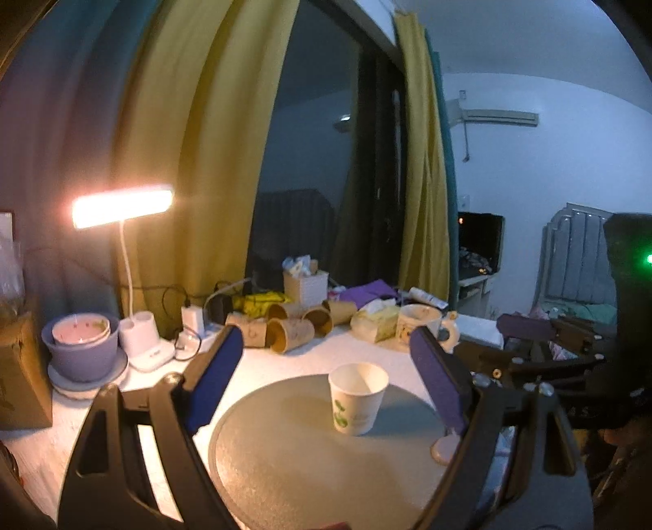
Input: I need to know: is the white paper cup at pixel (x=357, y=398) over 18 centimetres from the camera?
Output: yes
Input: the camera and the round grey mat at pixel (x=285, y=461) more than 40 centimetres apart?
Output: no
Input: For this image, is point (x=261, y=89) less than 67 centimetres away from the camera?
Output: yes
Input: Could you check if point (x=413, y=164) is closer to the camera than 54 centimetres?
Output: no
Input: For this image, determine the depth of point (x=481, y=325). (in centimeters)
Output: 59 centimetres
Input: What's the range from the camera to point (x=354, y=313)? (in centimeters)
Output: 62 centimetres
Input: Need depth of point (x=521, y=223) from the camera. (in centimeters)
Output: 167 centimetres
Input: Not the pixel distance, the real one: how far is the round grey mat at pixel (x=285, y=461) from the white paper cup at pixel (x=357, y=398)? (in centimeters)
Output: 12 centimetres
